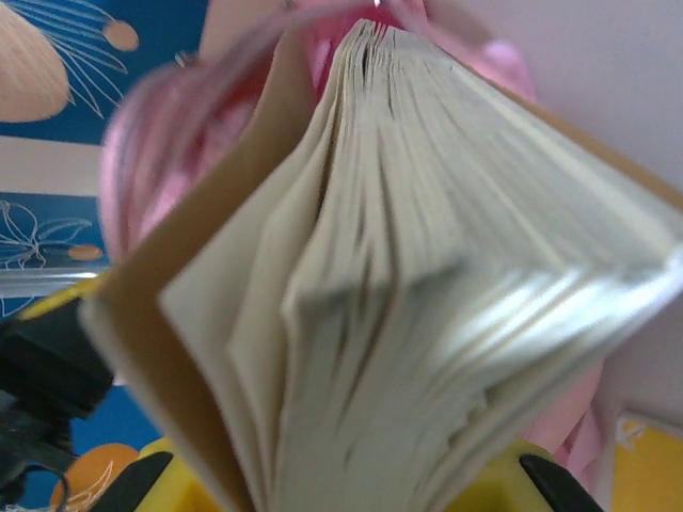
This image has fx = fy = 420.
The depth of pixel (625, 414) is 8.7 inches.
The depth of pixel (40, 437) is 7.9 inches.
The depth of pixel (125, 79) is 21.0 inches.
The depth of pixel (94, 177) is 26.3 inches.
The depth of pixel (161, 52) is 20.3 inches.
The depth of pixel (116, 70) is 20.5 inches.
